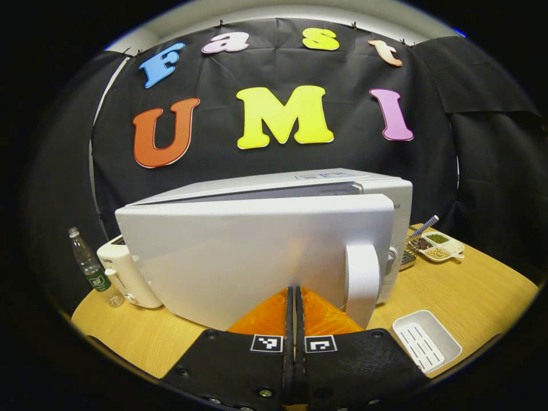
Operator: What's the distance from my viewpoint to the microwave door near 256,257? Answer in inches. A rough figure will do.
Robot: 5in
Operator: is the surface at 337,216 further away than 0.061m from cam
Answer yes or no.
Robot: yes
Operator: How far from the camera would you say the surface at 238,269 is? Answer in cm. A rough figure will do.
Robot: 14cm
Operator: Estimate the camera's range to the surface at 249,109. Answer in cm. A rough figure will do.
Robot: 58cm
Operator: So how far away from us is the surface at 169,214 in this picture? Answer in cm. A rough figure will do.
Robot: 14cm
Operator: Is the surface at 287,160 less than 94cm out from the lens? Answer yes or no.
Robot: yes
